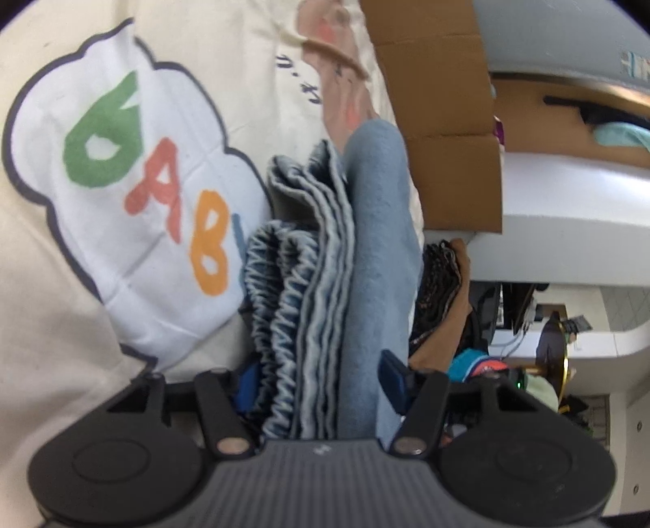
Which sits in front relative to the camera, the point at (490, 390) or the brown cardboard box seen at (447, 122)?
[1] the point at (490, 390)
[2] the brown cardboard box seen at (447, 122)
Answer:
1
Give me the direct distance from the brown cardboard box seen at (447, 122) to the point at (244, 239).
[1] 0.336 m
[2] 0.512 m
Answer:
2
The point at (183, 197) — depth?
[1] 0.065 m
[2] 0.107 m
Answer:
2
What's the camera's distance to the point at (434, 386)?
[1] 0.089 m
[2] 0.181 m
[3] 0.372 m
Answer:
1
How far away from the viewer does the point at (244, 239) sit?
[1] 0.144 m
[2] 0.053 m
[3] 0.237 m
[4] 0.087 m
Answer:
1
